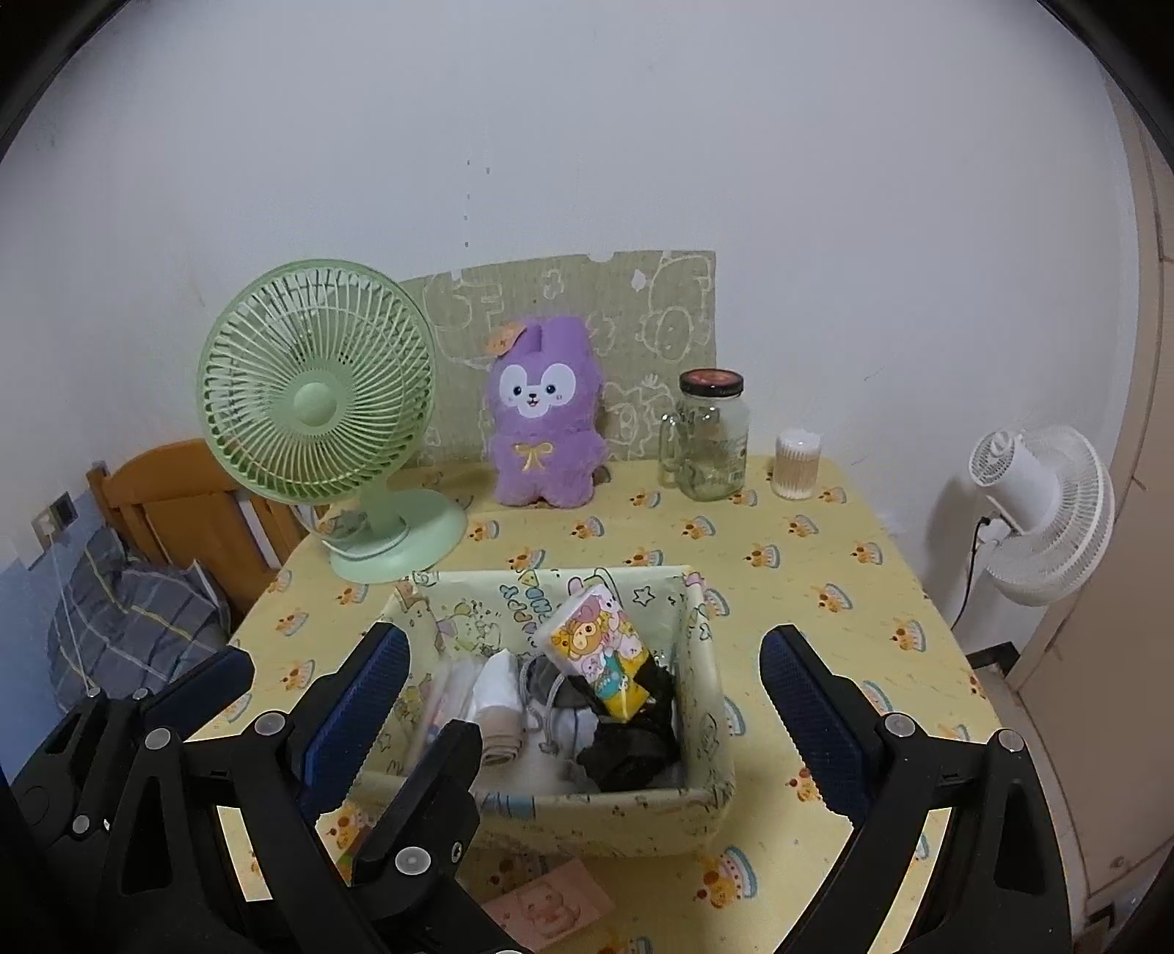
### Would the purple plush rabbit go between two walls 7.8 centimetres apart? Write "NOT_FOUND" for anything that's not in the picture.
No

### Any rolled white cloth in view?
Yes

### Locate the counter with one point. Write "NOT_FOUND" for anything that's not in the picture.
(844, 544)

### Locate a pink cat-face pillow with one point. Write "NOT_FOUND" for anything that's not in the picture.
NOT_FOUND

